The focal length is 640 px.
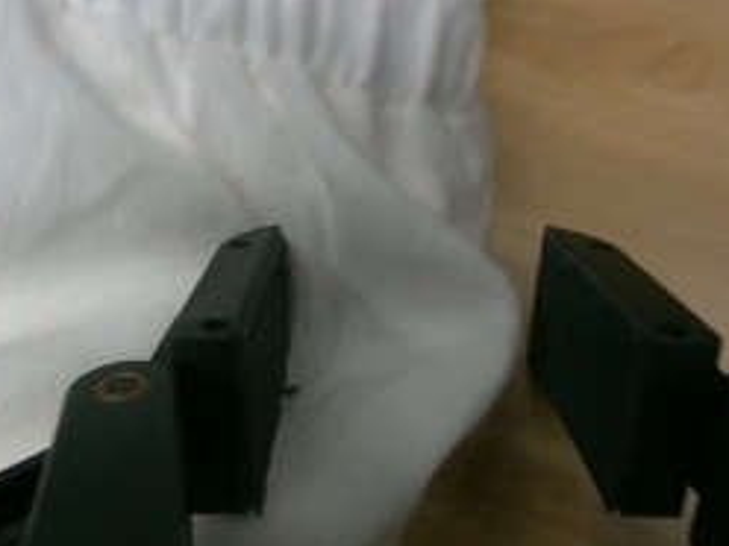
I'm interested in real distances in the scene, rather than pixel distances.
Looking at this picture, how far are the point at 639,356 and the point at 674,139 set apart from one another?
0.07 meters

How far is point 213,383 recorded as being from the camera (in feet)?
0.24

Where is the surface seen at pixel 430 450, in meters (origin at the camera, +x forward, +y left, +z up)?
(0.089, -0.009, -0.025)

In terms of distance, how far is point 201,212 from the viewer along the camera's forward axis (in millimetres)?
112

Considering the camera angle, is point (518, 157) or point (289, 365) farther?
point (518, 157)

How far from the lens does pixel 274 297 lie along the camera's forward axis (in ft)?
0.30

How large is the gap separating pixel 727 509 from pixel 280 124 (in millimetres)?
85

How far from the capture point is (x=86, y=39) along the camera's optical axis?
13.5cm

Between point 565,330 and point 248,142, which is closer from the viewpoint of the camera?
point 565,330

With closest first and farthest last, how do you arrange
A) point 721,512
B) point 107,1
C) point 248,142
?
point 721,512, point 248,142, point 107,1

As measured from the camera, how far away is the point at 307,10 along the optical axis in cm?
11.9

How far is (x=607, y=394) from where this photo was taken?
0.256 feet

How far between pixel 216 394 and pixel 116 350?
0.04 metres

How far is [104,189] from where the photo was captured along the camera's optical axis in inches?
4.53

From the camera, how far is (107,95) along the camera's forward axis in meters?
0.13

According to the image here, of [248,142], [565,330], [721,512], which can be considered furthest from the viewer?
[248,142]

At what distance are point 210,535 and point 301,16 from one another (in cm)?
9.1

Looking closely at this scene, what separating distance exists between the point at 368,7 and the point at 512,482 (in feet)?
0.28

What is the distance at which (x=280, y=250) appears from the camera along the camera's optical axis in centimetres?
9.7

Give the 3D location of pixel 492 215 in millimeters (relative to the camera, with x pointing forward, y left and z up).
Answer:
(101, -20, 9)

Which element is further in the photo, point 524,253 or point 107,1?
point 107,1

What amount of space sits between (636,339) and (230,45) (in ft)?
0.30

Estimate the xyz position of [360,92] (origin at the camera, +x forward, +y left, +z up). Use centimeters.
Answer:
(11.2, 0.1, 3.2)
